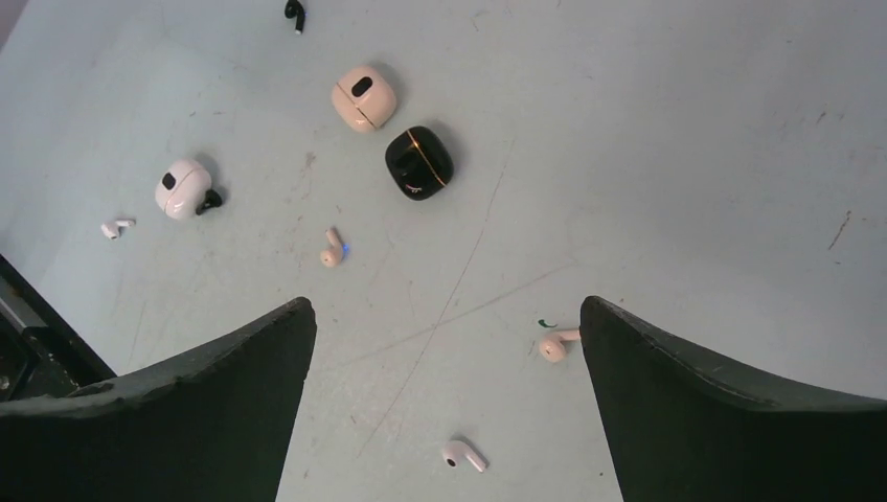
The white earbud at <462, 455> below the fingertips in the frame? yes
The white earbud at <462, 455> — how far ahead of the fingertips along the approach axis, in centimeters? 0.6cm
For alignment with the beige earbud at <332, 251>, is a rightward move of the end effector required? no
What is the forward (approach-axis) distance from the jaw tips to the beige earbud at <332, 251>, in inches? 5.6in
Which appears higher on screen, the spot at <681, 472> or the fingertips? the fingertips
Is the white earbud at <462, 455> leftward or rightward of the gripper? right
